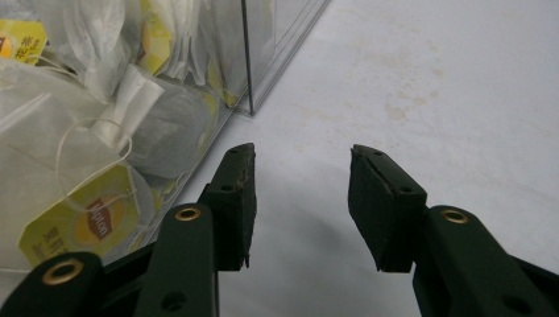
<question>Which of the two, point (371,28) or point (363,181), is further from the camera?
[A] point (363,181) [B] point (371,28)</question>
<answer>B</answer>
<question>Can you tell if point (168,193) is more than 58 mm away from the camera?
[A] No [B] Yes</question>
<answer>B</answer>
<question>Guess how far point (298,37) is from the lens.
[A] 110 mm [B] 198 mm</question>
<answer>B</answer>
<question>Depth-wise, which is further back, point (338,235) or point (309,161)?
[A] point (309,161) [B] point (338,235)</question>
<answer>A</answer>
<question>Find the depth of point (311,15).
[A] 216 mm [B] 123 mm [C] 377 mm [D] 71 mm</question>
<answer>A</answer>
